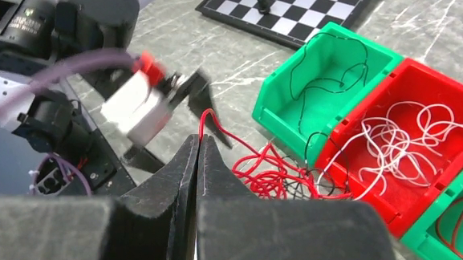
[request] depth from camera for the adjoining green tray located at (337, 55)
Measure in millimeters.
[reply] 493 millimeters, roughly.
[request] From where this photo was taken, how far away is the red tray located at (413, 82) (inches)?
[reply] Roughly 15.8 inches from the viewpoint.
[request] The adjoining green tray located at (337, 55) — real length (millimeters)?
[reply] 183 millimeters.
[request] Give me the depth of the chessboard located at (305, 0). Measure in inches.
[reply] Roughly 23.5 inches.
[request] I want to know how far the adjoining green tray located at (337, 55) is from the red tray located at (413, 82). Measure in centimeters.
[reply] They're about 12.1 centimeters apart.
